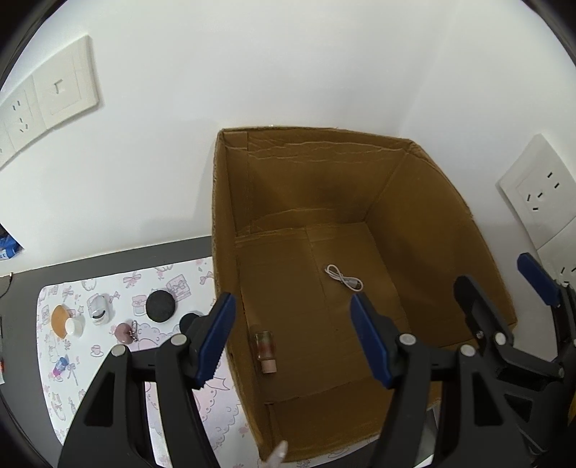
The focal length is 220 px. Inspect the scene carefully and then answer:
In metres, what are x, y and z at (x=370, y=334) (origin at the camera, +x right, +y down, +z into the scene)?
(0.033, 0.042, 0.086)

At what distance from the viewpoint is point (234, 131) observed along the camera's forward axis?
0.215 metres

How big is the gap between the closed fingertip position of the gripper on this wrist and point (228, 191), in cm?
18.5

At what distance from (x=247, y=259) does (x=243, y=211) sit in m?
0.081

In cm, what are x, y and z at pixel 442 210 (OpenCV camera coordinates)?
(19.9, -3.7, 24.6)

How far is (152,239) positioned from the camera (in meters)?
0.348

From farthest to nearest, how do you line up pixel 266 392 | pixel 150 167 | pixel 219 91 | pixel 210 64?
pixel 266 392 → pixel 150 167 → pixel 219 91 → pixel 210 64

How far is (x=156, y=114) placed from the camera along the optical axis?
6.79 inches

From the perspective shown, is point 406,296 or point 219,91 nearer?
point 219,91

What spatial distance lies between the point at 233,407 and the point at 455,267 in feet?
1.206

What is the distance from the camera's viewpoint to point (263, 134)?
0.230 m

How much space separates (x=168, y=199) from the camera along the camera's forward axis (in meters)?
0.284

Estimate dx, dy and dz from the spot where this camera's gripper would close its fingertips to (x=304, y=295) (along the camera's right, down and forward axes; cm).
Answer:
(1.7, 5.6, 21.0)

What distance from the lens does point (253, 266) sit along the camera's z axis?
0.357m

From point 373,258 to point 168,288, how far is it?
1.215ft

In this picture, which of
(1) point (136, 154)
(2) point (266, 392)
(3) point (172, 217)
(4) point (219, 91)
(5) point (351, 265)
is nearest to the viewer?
(4) point (219, 91)

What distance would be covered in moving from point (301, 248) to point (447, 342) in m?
0.290

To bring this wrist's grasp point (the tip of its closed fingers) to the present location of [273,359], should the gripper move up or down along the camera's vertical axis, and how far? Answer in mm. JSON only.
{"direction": "down", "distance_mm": 127}

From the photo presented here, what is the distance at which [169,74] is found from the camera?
0.142m

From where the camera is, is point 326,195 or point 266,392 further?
point 326,195

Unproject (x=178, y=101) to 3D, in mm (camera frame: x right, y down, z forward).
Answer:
(-117, -139, 172)

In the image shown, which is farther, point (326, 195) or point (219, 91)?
point (326, 195)

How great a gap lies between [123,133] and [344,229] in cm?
39.4

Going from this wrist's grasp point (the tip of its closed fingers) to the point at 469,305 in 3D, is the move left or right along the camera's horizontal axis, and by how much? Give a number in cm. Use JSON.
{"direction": "right", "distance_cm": 9.8}

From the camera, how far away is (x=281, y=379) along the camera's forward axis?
0.876 ft

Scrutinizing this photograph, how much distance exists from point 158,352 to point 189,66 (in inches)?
8.84

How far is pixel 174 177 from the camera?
0.836 ft
